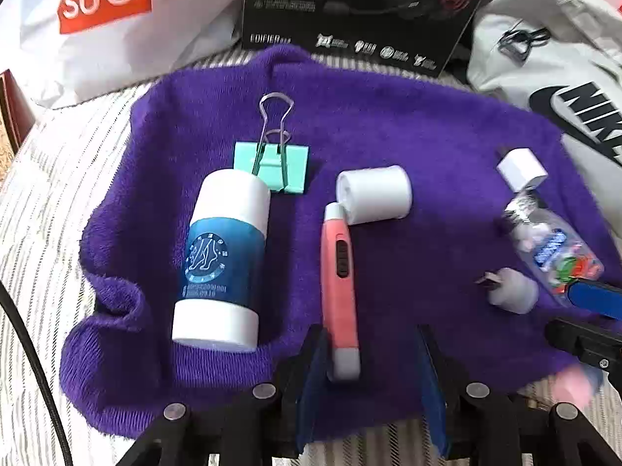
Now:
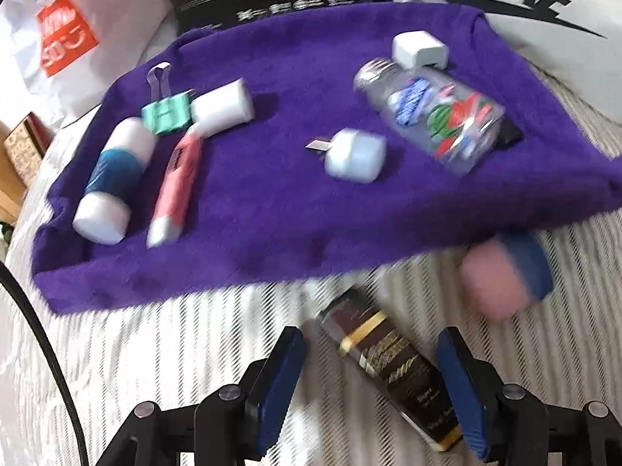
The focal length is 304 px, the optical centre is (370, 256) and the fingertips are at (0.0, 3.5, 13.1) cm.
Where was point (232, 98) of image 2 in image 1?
[399, 191]
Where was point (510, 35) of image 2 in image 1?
[573, 157]
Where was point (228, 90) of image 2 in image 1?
[393, 178]
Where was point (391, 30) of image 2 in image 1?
[490, 129]
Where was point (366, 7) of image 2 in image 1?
[475, 96]
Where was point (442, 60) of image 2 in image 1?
[537, 184]
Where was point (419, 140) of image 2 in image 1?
[545, 279]
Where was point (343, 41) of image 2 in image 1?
[452, 127]
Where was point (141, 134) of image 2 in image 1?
[262, 198]
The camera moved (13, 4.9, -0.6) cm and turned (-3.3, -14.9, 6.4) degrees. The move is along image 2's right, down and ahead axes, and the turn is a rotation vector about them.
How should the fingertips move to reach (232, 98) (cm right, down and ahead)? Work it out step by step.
In image 1: (399, 191)
Lens distortion: too large to triangulate
Depth ≈ 14.7 cm
Right of the camera ≈ -8.0 cm
Down from the camera ≈ -9.2 cm
From the fingertips = (right, down, depth) - fingertips = (-8.0, -9.2, 14.7) - (0.0, 3.5, 13.1) = (-8.0, -12.7, 1.6) cm
Would closing now pinch that exact spot? no
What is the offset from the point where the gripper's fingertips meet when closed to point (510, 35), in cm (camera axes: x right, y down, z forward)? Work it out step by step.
In image 1: (573, 157)
Lens distortion: too large to triangulate
Depth ≈ 18.7 cm
Right of the camera ≈ 11.9 cm
Down from the camera ≈ -18.8 cm
From the fingertips = (right, down, depth) - fingertips = (11.9, -18.8, 18.7) - (0.0, 3.5, 13.1) = (11.9, -22.3, 5.6) cm
Would closing now pinch that exact spot? no
